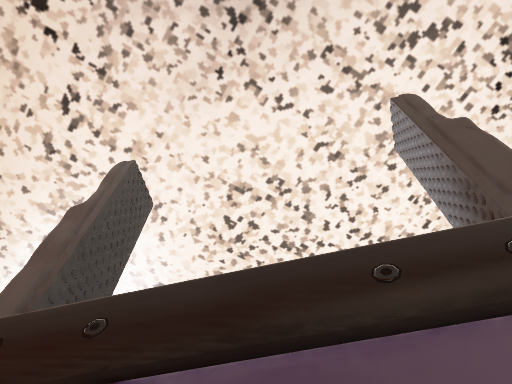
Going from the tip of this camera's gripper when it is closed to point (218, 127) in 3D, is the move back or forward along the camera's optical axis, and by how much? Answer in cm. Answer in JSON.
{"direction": "forward", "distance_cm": 7.5}

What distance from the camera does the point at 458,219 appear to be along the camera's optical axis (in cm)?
11.9

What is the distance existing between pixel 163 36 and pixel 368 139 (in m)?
0.136

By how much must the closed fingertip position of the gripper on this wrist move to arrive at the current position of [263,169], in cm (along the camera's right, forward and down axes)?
(0.1, 8.8, 0.2)

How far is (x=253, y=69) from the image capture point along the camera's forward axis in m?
0.244

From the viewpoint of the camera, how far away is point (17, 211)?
0.287 meters

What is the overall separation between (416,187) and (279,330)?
0.790 feet

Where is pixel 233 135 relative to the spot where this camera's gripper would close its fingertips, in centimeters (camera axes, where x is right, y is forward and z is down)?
(-1.7, 7.7, -1.9)

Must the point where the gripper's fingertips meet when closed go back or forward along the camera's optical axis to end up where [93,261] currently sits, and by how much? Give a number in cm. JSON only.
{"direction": "back", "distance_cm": 5.0}

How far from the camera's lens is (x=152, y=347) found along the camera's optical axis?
0.066 metres

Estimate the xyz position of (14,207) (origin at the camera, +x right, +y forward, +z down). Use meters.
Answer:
(-0.163, 0.286, 0.010)

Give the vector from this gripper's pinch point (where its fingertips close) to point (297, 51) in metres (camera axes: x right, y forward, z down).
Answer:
(0.020, 0.054, -0.063)

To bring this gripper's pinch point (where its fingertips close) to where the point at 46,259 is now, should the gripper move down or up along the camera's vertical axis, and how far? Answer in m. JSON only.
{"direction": "down", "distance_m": 0.036}

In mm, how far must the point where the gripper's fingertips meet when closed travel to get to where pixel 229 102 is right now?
79

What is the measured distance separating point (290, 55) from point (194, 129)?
7.2 cm

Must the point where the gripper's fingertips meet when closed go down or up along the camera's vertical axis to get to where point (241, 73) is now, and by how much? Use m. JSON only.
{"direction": "up", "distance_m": 0.052}

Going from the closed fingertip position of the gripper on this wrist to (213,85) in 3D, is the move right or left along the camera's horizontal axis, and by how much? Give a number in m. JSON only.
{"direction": "left", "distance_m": 0.028}

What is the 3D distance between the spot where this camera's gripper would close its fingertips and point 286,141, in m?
0.082

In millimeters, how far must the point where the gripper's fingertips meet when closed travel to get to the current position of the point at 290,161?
87

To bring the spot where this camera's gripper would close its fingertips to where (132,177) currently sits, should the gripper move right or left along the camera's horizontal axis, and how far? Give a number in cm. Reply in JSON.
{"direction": "left", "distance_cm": 5.6}
